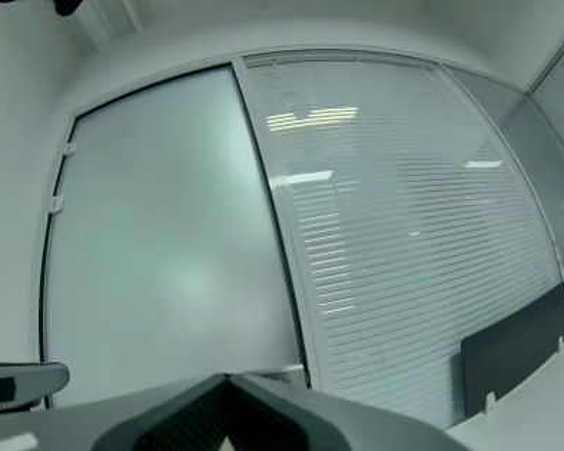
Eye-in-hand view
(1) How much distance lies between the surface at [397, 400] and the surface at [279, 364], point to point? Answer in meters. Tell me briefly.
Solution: Just about 0.332 meters.
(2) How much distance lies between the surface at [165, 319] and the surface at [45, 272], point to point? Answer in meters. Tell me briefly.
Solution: Just about 0.557 meters.
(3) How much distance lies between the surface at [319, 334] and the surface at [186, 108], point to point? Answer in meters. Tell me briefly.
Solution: Just about 0.956 meters.
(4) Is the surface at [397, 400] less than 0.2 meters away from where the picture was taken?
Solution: nope
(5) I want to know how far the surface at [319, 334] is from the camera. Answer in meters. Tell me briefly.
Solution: Maybe 0.479 meters.
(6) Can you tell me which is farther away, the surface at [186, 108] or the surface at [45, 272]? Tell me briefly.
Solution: That's the surface at [186, 108].
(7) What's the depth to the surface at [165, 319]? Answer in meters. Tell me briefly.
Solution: Roughly 0.475 meters from the viewpoint.
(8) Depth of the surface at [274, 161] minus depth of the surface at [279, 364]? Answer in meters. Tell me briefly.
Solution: Something like 0.224 meters.
